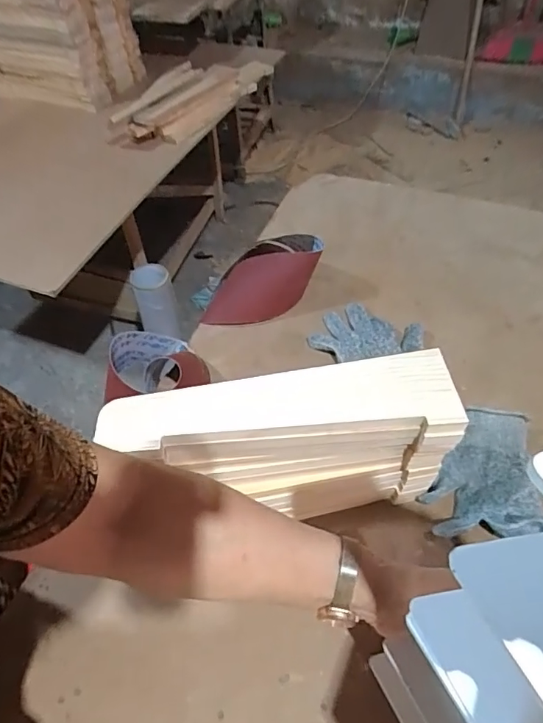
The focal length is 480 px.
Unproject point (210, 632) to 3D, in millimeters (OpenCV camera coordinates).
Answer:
(-55, 247, 436)

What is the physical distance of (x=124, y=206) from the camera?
4.237ft

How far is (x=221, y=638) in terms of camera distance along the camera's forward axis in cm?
43.3

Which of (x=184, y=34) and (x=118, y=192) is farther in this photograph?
(x=184, y=34)

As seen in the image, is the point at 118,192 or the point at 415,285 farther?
the point at 118,192

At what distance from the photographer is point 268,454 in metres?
0.420

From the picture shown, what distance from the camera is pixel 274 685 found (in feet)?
1.363

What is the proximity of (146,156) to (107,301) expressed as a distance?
57.8cm

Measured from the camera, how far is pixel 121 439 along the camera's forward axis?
0.381 meters

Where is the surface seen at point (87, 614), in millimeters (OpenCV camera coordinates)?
(-174, 240, 452)

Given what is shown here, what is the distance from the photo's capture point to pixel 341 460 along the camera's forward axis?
0.443m

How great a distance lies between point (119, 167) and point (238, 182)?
1145 millimetres

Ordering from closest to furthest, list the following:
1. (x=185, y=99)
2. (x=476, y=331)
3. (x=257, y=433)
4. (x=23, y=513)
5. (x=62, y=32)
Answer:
(x=23, y=513) < (x=257, y=433) < (x=476, y=331) < (x=62, y=32) < (x=185, y=99)

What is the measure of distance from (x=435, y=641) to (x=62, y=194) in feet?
4.637

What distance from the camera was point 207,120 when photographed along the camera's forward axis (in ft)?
4.628

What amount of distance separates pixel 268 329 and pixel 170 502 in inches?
15.74

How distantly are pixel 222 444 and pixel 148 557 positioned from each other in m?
0.107

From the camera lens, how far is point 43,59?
1.250 meters

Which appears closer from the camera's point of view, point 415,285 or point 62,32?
point 415,285

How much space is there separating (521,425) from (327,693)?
1.127ft

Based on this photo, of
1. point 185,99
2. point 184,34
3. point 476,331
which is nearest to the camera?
point 476,331

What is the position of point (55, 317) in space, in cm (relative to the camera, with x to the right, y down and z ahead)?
(-78.9, -16.3, 175.0)

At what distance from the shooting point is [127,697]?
412mm
